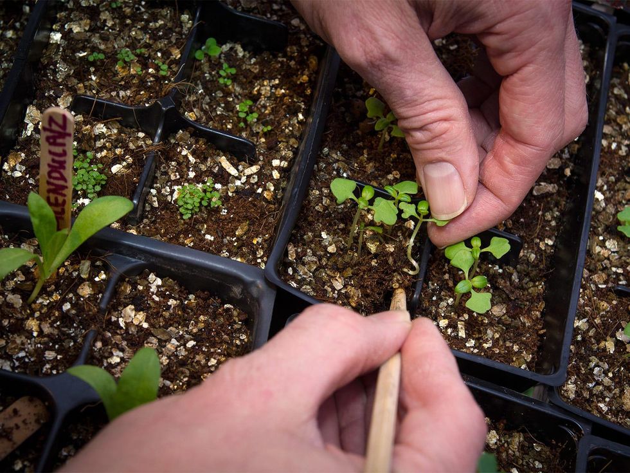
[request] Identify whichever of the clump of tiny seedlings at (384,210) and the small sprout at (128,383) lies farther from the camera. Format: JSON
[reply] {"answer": "clump of tiny seedlings"}
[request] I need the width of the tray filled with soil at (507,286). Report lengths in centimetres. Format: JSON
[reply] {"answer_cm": 11.9}
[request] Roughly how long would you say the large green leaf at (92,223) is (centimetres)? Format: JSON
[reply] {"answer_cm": 3.3}
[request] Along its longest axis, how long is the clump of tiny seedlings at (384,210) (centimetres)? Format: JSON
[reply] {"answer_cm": 4.2}
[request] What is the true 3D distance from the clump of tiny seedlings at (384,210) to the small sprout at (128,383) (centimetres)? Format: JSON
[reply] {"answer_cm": 11.0}
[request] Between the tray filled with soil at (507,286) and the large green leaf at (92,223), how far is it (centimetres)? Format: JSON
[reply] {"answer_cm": 15.8}
